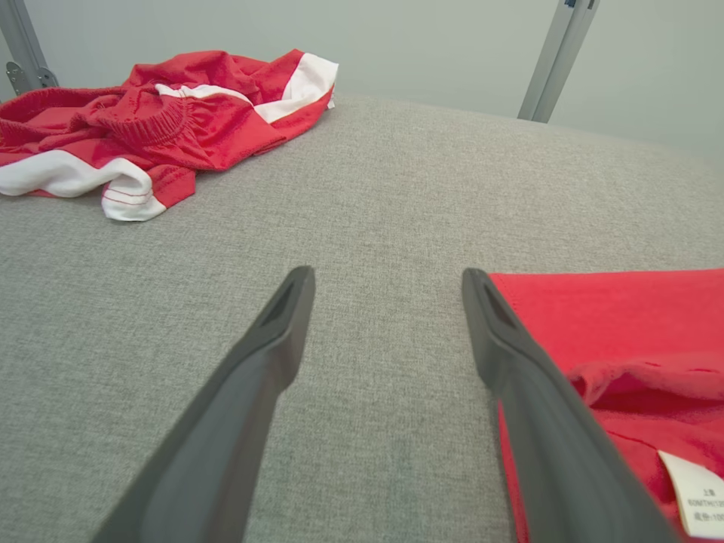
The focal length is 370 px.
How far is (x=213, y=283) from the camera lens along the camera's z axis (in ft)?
0.660

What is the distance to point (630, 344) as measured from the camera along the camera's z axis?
7.52 inches

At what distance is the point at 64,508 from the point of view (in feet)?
0.454

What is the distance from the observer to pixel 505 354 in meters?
0.076

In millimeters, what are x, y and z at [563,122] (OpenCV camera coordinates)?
(422, -313, 737)

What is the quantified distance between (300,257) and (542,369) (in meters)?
0.165

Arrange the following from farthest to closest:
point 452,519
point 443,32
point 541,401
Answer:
point 443,32, point 452,519, point 541,401

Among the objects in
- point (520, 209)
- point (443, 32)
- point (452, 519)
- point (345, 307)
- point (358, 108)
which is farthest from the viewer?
point (443, 32)

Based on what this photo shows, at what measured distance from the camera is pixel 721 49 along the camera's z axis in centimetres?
61.5

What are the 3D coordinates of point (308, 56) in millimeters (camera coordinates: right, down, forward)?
(-50, -202, 337)

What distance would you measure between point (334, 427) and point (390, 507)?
38mm

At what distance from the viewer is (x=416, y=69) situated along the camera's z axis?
68.2 centimetres

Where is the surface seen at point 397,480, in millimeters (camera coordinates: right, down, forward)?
(15, 86, 152)

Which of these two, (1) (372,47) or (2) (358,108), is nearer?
(2) (358,108)

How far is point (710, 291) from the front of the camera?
21.4cm

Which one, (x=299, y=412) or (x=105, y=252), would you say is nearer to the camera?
(x=299, y=412)

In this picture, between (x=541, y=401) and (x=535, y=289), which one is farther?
(x=535, y=289)

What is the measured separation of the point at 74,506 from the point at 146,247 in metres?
0.128

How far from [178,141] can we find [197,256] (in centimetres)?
8.9

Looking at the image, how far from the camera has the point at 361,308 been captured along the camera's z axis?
0.197 m

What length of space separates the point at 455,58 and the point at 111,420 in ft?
2.435

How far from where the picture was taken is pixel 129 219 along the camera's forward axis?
22.2 centimetres

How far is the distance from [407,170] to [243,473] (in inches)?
10.17
